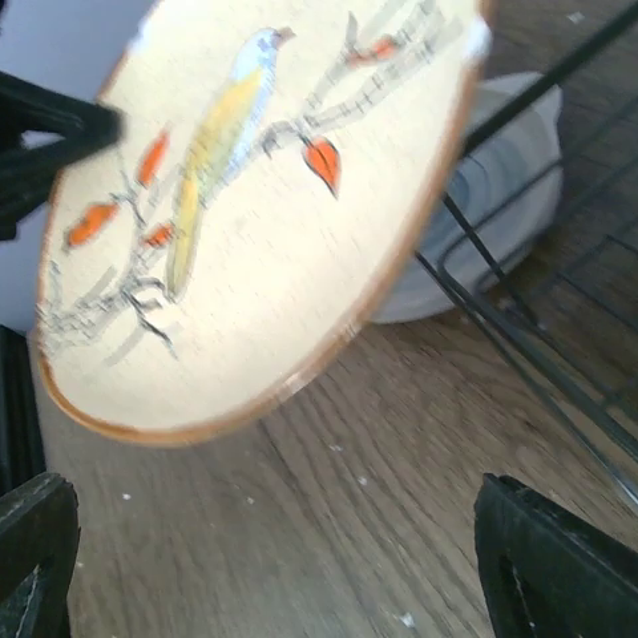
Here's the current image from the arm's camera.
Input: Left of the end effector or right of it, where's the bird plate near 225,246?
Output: Left
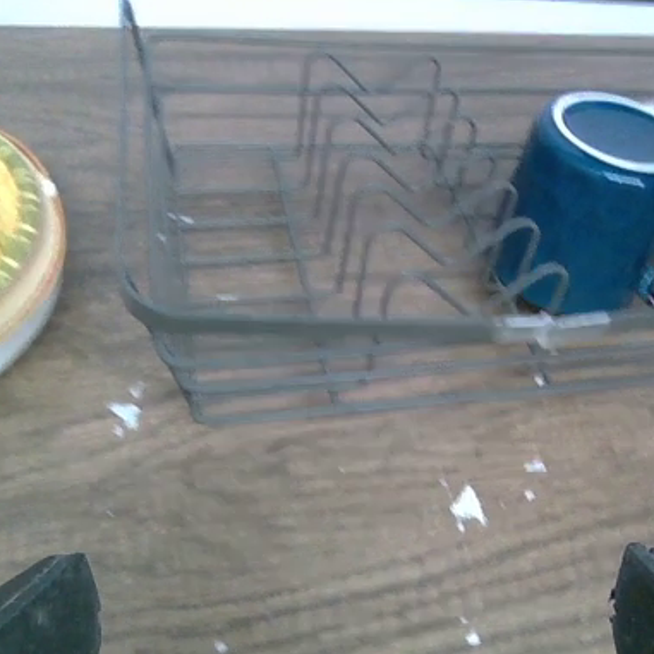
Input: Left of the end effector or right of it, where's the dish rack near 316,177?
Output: Left
